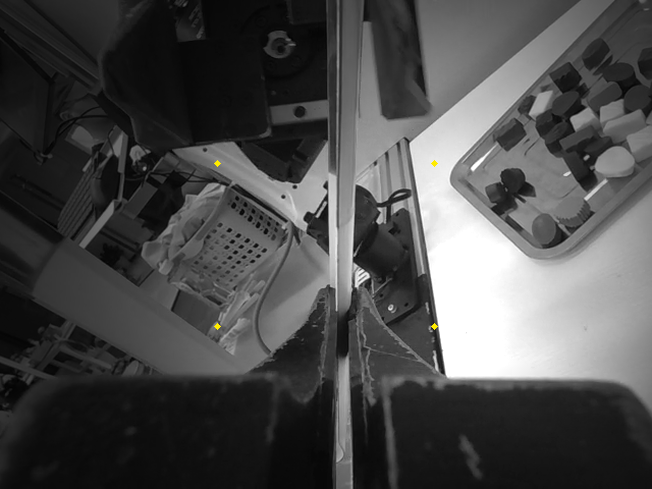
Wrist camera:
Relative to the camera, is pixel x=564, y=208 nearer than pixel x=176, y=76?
no
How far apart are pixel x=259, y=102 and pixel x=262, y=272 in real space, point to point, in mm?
782 mm
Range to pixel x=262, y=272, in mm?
975 mm
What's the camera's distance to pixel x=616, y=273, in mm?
360 mm
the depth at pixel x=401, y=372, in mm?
77 mm
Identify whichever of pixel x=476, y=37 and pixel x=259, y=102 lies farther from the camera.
pixel x=476, y=37
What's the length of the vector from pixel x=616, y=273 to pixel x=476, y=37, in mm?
501 mm
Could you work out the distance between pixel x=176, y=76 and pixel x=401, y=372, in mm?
171 mm
